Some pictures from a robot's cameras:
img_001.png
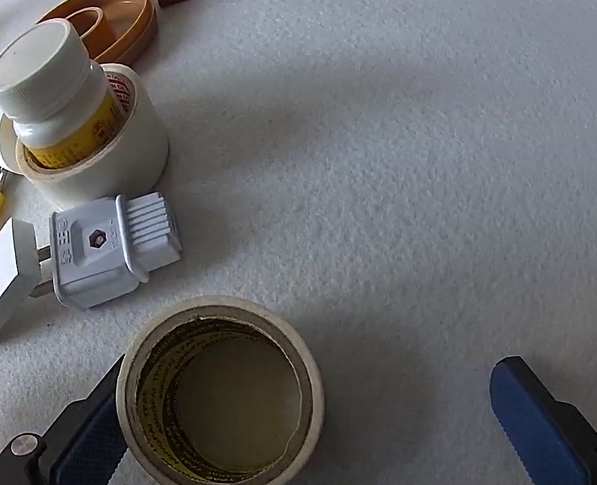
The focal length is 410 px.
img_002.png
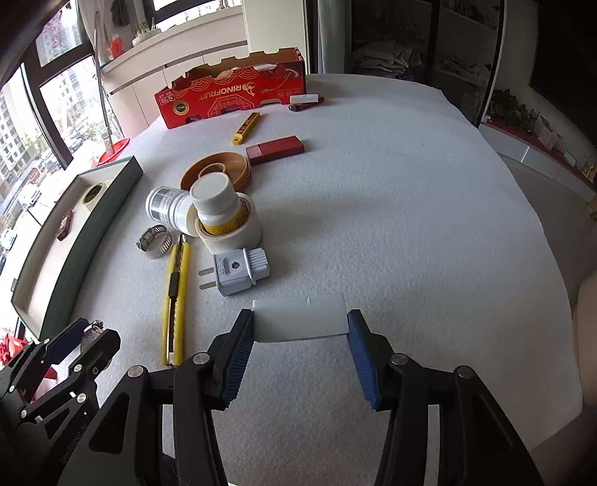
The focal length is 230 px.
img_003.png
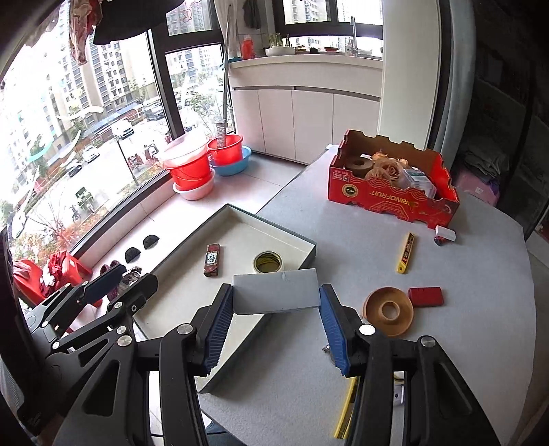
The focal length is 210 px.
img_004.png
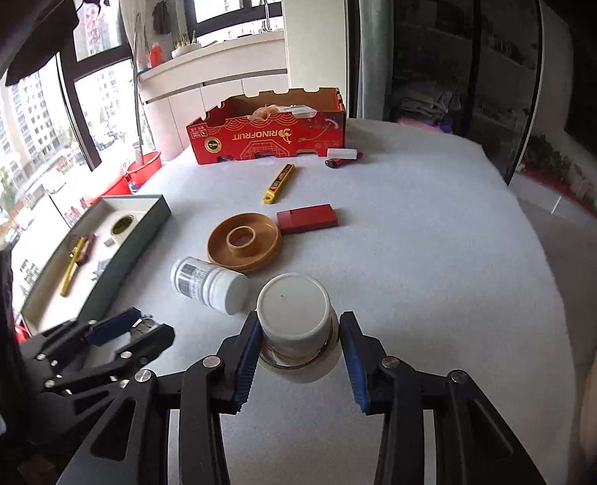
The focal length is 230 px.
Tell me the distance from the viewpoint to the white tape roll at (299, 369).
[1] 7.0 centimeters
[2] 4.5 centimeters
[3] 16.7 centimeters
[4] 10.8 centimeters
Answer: 4
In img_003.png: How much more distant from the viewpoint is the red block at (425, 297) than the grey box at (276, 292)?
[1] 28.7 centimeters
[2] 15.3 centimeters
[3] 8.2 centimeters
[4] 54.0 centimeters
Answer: 2
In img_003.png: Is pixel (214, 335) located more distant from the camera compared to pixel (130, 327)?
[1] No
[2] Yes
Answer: 1
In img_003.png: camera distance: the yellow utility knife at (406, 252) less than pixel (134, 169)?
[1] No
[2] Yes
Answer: 2
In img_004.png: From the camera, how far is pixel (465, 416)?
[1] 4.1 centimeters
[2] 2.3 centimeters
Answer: 1
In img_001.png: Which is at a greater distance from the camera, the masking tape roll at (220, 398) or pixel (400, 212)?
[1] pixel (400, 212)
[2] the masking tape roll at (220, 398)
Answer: 1
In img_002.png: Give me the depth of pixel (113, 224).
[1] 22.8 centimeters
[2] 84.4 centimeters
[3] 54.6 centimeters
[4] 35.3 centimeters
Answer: 1
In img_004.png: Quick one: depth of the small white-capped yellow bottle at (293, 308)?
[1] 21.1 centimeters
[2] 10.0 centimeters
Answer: 2
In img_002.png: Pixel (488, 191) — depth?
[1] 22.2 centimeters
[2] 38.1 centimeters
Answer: 1
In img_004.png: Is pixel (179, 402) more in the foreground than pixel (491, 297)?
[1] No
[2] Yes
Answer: 2
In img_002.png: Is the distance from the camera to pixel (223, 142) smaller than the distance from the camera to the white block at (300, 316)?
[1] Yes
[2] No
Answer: 2
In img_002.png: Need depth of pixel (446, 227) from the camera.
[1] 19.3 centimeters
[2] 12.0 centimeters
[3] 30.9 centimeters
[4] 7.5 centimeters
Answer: 1
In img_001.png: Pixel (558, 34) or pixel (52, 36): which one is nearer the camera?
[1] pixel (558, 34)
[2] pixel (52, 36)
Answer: 2
